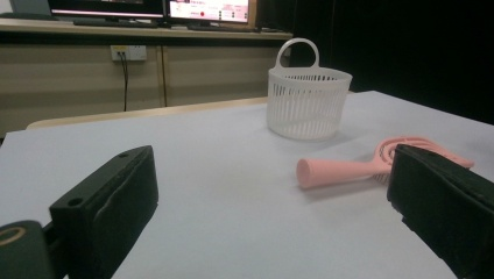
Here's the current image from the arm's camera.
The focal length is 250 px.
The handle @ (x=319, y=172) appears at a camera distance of 25.9 cm.
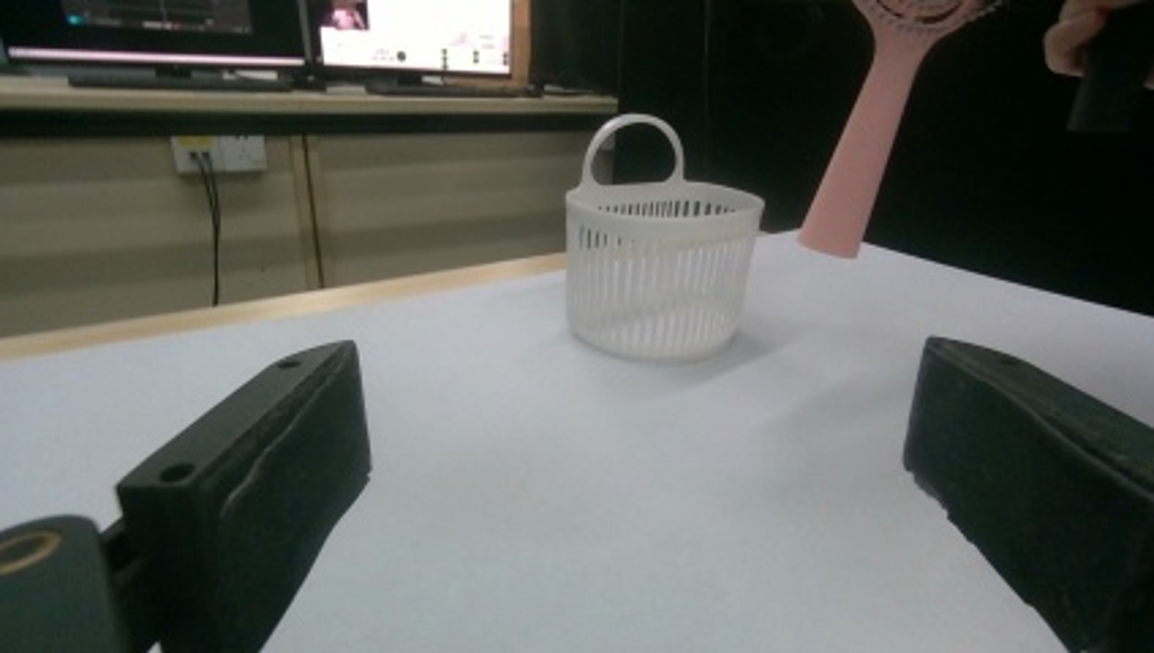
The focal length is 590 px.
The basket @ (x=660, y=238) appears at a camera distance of 33.5 cm.
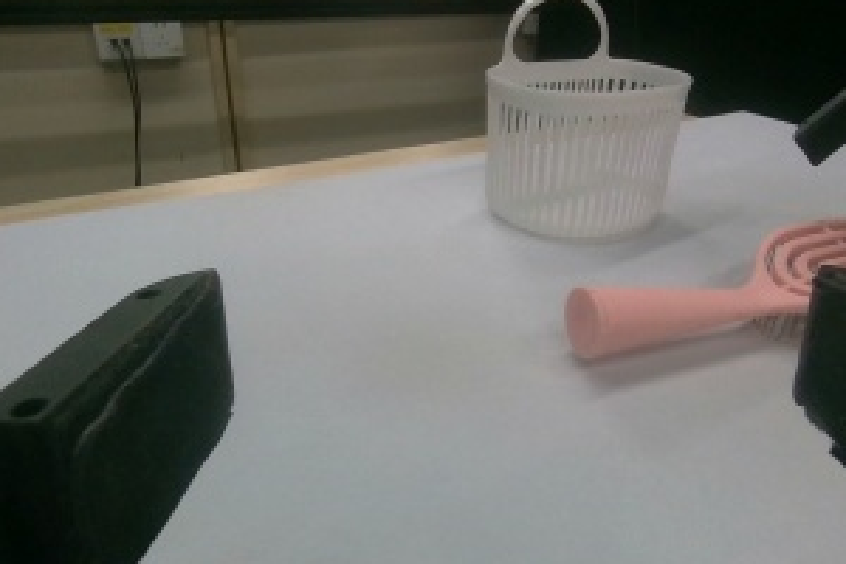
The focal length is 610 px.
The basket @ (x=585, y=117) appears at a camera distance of 34.2 cm.
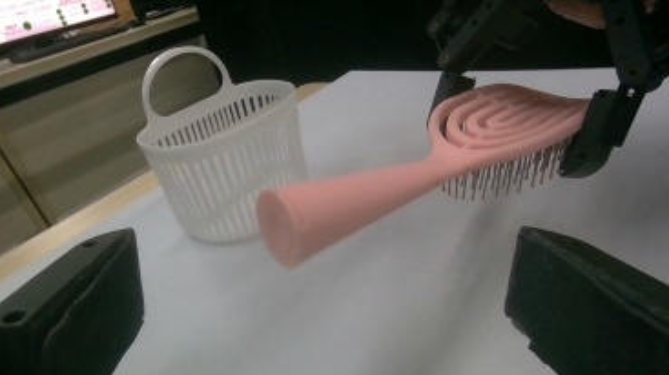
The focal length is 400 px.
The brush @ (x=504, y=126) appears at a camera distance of 19.9 cm.
